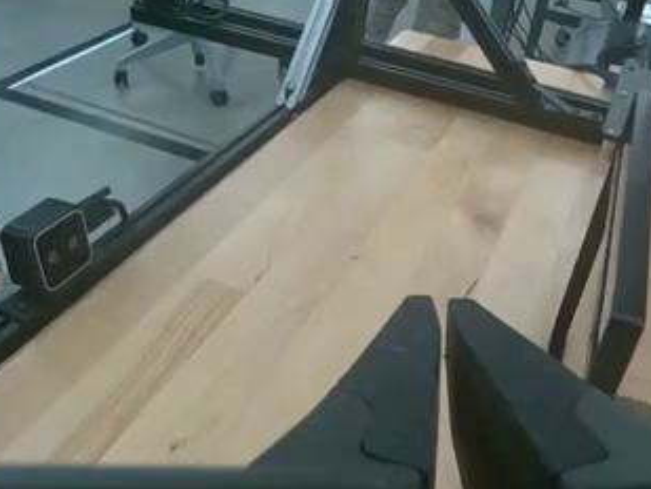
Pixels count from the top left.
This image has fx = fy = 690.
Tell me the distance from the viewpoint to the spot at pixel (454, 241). Approx. 53 centimeters.
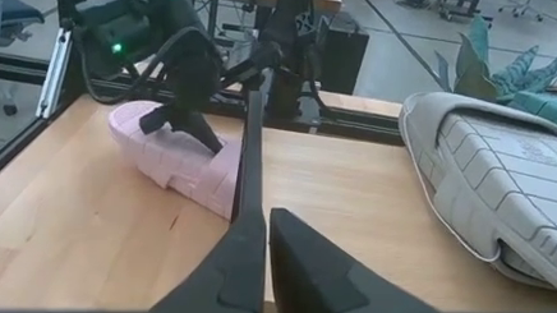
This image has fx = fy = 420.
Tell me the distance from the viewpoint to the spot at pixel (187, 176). Approx. 48 centimeters.
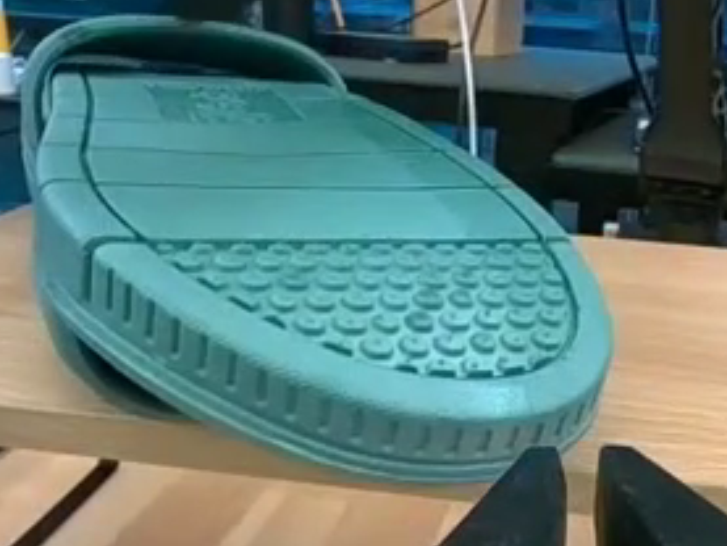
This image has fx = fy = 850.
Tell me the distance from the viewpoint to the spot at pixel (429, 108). Approx. 114 centimeters.
